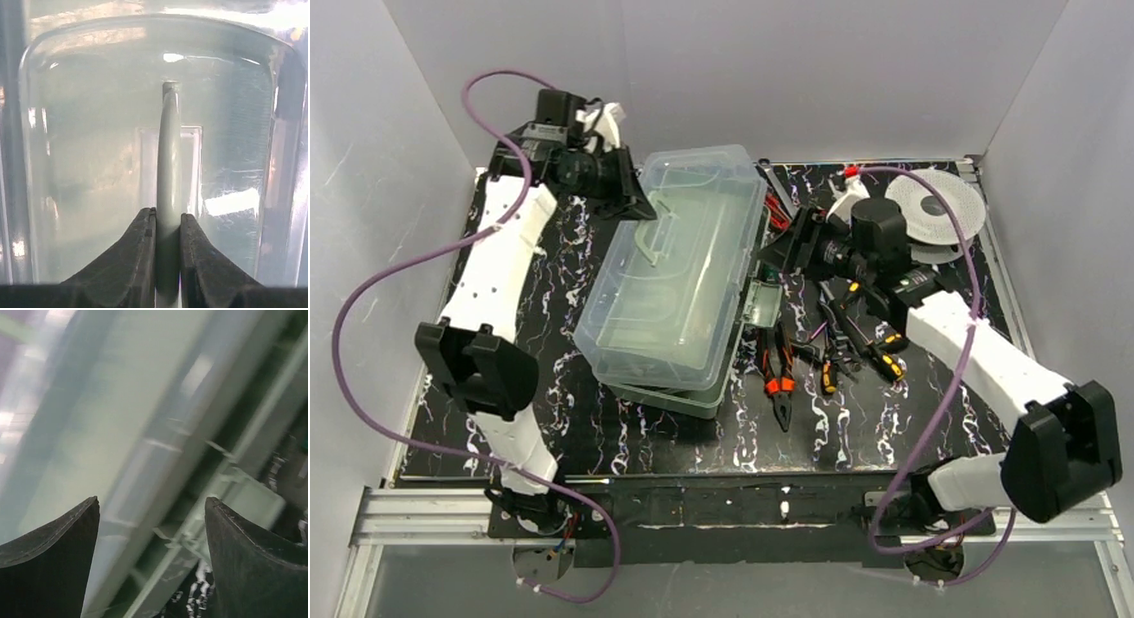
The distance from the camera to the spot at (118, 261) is 3.6 inches.
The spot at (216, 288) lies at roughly 2.8 inches from the camera.
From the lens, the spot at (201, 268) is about 3.3 inches away.
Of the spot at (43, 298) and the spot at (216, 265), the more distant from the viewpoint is the spot at (216, 265).
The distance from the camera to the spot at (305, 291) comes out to 1.2 inches.
